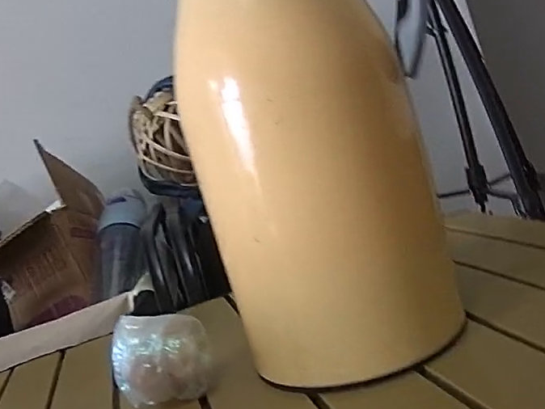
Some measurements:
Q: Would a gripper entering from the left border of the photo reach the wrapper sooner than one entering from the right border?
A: yes
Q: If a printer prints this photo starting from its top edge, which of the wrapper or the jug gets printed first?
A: the jug
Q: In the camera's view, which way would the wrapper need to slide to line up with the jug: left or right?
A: right
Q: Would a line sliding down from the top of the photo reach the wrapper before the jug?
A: no
